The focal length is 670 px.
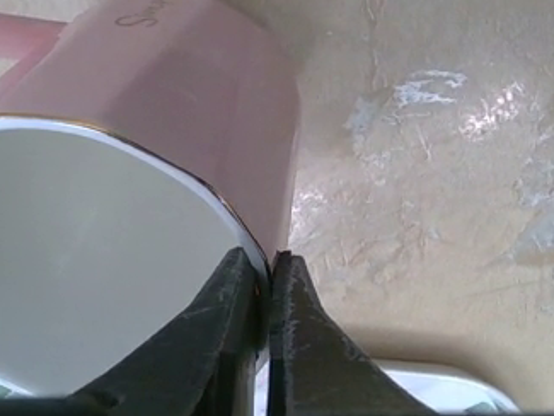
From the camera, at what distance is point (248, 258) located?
13.1cm

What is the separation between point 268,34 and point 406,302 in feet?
0.41

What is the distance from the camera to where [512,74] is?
22.4 centimetres

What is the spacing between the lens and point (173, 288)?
0.17m

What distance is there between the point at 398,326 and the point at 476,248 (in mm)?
48

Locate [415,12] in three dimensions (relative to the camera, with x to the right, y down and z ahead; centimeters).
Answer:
(4.6, -6.6, 21.7)

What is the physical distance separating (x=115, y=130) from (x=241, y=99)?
0.148 feet

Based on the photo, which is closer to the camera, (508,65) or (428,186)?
(508,65)

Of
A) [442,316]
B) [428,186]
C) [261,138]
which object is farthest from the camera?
[442,316]

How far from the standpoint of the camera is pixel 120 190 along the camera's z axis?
176mm

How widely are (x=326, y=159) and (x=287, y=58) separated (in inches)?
1.94

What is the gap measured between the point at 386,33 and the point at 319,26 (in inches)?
0.90

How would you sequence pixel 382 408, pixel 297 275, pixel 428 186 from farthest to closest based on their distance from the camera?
pixel 428 186 → pixel 297 275 → pixel 382 408

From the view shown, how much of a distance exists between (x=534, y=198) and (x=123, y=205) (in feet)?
0.50

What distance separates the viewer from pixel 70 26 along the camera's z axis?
0.18 m

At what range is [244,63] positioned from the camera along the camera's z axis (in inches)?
6.83

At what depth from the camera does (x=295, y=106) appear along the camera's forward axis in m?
0.19

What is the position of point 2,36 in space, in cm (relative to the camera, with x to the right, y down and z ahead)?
(-8.5, -5.3, 20.4)

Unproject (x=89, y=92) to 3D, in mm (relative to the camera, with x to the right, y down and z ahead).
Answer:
(-36, -22, 129)

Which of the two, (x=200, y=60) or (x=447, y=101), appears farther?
(x=447, y=101)

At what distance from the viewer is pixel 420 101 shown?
0.23 m

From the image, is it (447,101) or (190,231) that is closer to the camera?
(190,231)

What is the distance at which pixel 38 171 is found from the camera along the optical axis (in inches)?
6.48
